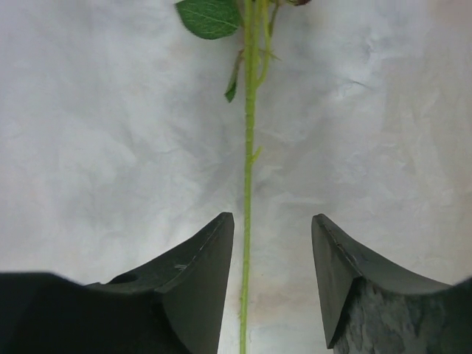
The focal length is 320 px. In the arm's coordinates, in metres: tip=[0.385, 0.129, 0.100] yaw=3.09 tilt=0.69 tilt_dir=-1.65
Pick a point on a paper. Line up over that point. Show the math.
Paper: pixel (419, 133)
Where the gripper would land: (270, 181)
Error right in the picture ~ 0.111 m
Error up in the picture ~ 0.036 m
Picture right, in the arm's axes = (cos(yaw), sin(yaw)) = (cos(3.09), sin(3.09)) = (-0.999, 0.052)
Picture up, in the arm's axes = (-sin(yaw), cos(yaw)) = (-0.052, -0.999)
Move = error right * picture right + error up * picture up = 0.111 * (-0.999, 0.052) + 0.036 * (-0.052, -0.999) = (-0.113, -0.030) m
Goal = tip + move = (0.385, 0.129) + (-0.113, -0.030) = (0.272, 0.099) m
Distance to move = sqrt((-0.113)**2 + (-0.030)**2) = 0.117 m
Lined up already (within 0.02 m)? 0.117 >= 0.02, so no
